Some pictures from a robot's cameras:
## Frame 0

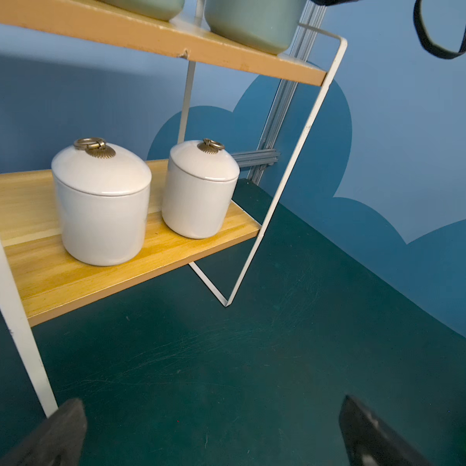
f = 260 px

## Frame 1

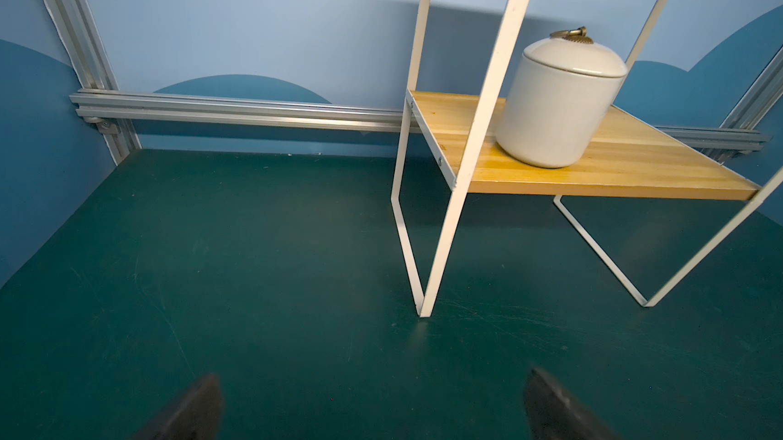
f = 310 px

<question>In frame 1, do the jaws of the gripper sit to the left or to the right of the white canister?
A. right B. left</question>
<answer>B.</answer>
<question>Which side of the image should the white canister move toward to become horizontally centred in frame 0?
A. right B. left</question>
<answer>A.</answer>
